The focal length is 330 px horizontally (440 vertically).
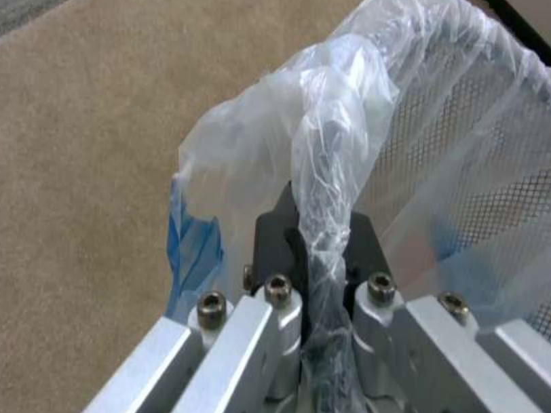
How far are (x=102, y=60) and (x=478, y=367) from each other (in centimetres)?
58.2

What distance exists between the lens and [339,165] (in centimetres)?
10.5

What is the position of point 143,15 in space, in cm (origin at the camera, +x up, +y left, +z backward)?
(25.4, 23.4, -58.1)

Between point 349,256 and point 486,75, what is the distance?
0.12 meters

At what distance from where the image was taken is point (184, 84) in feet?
1.84

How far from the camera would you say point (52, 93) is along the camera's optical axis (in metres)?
0.46

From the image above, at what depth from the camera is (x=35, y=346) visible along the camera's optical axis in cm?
35.1

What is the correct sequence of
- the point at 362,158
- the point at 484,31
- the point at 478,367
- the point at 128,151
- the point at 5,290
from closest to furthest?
the point at 478,367, the point at 362,158, the point at 484,31, the point at 5,290, the point at 128,151

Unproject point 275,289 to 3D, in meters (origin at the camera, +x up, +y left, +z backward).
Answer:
(-0.018, 0.000, -0.094)

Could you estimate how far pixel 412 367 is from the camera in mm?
82

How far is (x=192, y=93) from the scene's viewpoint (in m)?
0.56

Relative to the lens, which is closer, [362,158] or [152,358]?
[152,358]

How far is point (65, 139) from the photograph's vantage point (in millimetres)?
446

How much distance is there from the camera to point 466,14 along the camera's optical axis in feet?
0.49

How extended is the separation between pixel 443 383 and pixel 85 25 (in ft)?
2.04

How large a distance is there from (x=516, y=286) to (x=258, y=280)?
0.640 feet

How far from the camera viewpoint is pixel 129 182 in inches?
18.10

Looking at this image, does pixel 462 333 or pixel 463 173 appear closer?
pixel 462 333

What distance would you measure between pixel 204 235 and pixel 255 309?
10.3 centimetres

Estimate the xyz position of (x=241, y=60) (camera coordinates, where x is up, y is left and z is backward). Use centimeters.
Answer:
(21.1, 6.5, -63.4)

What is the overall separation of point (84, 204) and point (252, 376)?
426 millimetres

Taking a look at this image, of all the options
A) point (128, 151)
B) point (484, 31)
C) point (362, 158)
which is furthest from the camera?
point (128, 151)

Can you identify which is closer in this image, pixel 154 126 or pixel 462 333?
pixel 462 333
